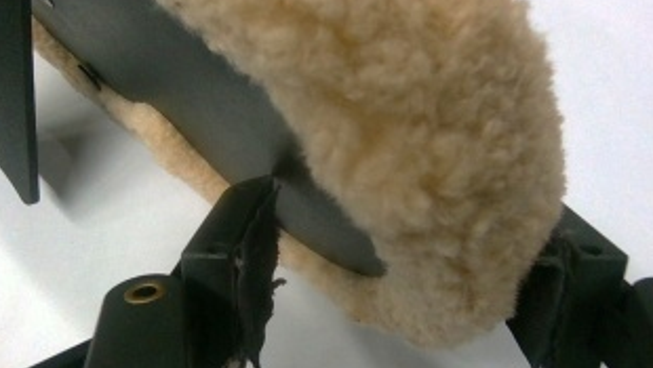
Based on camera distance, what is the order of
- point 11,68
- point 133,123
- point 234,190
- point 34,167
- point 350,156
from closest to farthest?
point 350,156 → point 234,190 → point 11,68 → point 34,167 → point 133,123

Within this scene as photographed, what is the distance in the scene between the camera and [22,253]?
156mm

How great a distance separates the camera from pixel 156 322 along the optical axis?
6.3cm

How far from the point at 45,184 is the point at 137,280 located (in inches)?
4.90

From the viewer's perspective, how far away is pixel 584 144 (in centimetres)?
17.2

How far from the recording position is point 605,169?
166 millimetres

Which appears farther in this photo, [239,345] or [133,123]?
[133,123]

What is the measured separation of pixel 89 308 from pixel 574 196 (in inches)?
6.63

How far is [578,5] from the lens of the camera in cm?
20.9

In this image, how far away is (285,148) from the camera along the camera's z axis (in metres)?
0.085

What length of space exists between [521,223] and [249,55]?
0.046 metres

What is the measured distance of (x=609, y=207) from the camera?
159mm

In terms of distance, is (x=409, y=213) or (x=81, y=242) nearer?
(x=409, y=213)

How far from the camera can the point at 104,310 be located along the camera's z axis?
6.5cm

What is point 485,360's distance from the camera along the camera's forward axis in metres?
0.135

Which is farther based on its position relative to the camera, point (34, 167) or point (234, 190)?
point (34, 167)

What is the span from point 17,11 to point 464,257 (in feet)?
0.393

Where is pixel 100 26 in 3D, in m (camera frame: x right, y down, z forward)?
(-0.060, -0.042, 0.123)

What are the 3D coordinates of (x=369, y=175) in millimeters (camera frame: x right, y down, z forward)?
(6, -1, 64)

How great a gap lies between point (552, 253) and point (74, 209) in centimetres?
15.6

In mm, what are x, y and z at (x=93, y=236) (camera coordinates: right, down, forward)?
(-80, 18, 159)

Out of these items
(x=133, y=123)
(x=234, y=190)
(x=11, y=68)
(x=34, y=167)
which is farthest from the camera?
(x=133, y=123)
